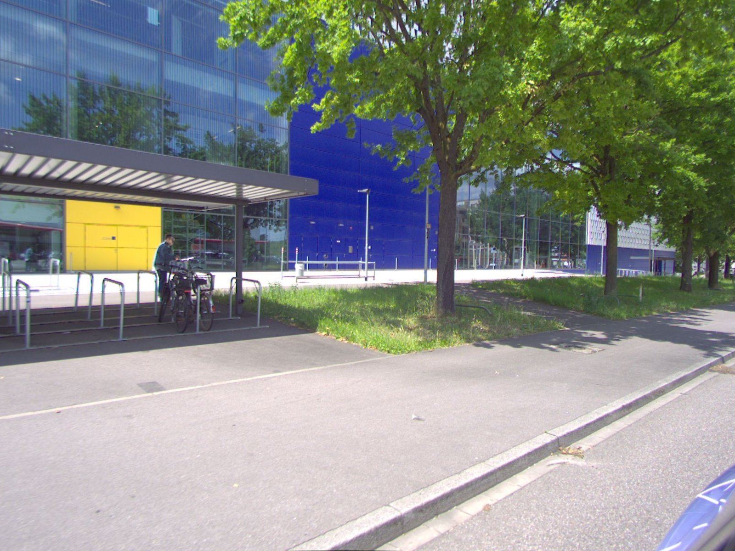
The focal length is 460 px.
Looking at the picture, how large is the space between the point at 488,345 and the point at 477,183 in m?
15.5

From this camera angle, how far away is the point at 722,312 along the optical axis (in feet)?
54.7

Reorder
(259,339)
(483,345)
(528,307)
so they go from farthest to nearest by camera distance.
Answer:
(528,307) > (483,345) > (259,339)

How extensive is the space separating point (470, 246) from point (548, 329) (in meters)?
30.4

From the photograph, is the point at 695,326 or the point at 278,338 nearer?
the point at 278,338

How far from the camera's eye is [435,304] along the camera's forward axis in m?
11.4

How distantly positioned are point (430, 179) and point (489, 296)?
598 centimetres

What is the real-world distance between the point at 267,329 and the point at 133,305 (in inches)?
163

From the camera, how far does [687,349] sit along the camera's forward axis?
28.4 feet

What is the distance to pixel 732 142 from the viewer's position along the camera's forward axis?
15.9 m

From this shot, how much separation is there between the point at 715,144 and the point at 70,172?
2021cm

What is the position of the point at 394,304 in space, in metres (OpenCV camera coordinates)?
(0.74, 0.77, 12.50)

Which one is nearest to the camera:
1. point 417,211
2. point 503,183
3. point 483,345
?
point 483,345

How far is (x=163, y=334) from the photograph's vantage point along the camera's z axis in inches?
287

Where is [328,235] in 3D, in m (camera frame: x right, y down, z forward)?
(-2.52, -2.46, 29.01)

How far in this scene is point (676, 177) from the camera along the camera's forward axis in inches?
590

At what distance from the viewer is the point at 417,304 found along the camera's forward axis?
43.2 ft

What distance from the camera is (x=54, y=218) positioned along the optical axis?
19379 millimetres

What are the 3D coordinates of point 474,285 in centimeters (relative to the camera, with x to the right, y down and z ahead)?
(472, 43, 2045)

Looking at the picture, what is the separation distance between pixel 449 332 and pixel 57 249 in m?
18.8

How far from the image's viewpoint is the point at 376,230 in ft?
105

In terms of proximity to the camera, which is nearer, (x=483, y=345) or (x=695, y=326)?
(x=483, y=345)
